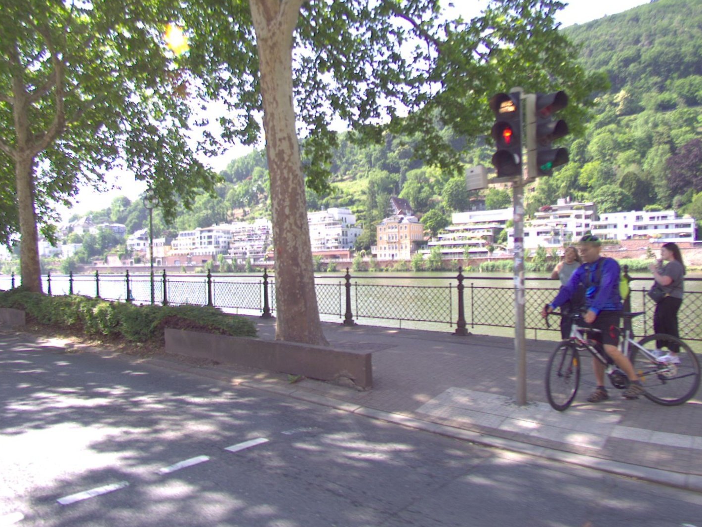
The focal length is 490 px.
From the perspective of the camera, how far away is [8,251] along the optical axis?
3049cm

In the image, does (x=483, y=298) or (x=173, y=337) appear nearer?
(x=173, y=337)

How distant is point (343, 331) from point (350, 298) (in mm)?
829

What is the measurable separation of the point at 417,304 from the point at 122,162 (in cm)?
1523

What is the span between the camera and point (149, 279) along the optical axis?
16671 millimetres

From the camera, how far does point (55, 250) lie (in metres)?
34.0

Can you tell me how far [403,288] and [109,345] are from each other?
6.28 metres

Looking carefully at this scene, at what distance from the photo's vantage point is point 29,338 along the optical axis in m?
11.6

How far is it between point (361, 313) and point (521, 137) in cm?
655

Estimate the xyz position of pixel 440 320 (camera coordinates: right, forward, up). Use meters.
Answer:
(1.76, 9.90, -1.10)

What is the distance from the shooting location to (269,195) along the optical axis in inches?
319

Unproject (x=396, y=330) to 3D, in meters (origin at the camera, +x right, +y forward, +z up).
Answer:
(0.98, 10.83, -1.42)

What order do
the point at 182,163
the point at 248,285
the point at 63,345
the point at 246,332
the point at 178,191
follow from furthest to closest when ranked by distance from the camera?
1. the point at 182,163
2. the point at 178,191
3. the point at 248,285
4. the point at 63,345
5. the point at 246,332

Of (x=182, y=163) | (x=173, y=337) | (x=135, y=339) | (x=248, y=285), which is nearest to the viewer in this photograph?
(x=173, y=337)

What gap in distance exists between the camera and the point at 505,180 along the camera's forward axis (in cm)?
535

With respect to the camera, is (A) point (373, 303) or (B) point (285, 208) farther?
(A) point (373, 303)

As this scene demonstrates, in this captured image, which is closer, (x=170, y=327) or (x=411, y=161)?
(x=170, y=327)

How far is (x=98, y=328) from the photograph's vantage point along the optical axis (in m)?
10.2

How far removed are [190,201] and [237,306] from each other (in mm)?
7472

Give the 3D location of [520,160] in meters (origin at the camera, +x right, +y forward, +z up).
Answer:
(1.69, 5.07, 1.01)

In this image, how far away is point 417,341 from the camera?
9.48 m

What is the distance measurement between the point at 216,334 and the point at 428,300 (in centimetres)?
435

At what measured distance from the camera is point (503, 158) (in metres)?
5.15
